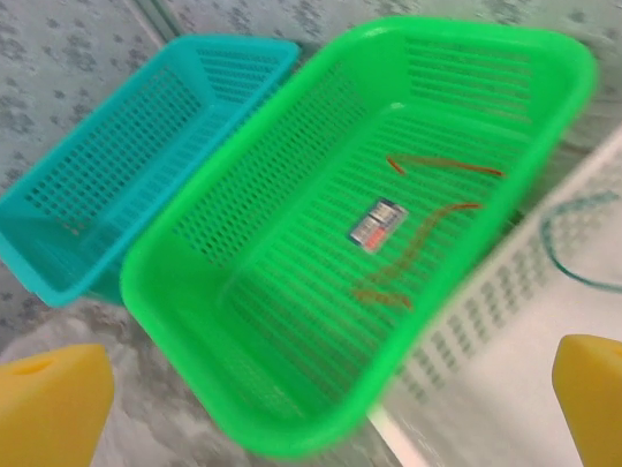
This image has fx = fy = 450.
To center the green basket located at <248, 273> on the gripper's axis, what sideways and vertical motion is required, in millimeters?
78 left; 191 down
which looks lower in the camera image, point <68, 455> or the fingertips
Point <68, 455>
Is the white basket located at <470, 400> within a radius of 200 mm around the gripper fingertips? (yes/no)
No
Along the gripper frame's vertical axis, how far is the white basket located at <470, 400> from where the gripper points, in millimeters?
185 down
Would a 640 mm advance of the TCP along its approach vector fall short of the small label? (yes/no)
No
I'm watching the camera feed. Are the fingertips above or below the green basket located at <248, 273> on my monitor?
Below
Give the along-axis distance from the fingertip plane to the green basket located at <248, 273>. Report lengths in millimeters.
297
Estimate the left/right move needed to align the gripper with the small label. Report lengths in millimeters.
55 right
